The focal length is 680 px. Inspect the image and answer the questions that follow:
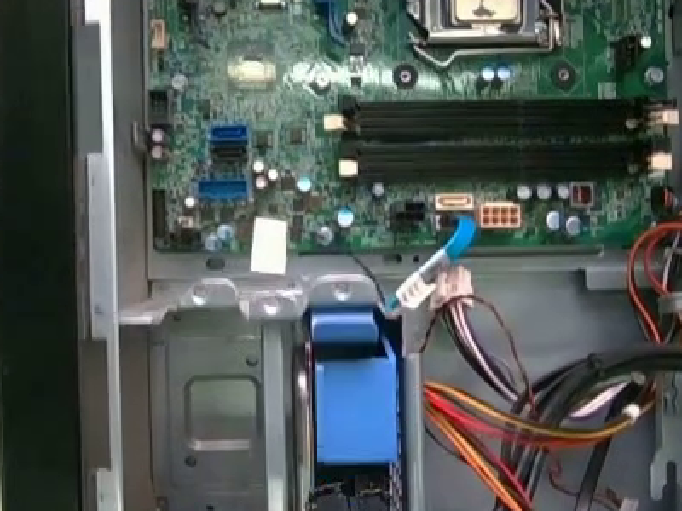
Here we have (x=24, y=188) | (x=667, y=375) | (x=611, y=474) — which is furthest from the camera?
(x=611, y=474)

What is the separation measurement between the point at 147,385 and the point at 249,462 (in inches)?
2.47

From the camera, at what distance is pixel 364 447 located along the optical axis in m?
0.174

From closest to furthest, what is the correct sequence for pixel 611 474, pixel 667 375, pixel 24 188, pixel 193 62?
pixel 24 188
pixel 667 375
pixel 193 62
pixel 611 474

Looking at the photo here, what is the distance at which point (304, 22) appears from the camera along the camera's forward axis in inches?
12.46

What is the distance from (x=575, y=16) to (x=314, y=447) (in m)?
0.252

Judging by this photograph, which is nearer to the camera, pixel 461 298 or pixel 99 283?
pixel 99 283

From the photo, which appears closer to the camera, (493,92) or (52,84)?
(52,84)

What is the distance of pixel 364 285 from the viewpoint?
0.570ft

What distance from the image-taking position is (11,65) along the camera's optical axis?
0.501ft

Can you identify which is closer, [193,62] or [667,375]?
[667,375]

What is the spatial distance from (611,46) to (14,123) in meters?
0.278

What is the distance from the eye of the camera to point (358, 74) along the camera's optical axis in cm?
31.8

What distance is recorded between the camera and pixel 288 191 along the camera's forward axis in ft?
1.026

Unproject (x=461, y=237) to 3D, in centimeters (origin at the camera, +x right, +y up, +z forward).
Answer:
(4.8, 0.7, 27.4)

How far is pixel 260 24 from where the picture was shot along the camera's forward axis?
1.033ft

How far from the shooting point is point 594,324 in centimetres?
33.6

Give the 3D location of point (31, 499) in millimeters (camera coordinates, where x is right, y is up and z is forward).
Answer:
(-72, -57, 151)

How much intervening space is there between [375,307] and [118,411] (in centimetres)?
6.9

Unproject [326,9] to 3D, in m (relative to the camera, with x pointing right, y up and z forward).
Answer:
(-0.007, 0.115, 0.316)

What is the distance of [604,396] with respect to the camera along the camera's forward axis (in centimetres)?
31.3

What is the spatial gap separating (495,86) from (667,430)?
0.552ft

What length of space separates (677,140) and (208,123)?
0.743 ft
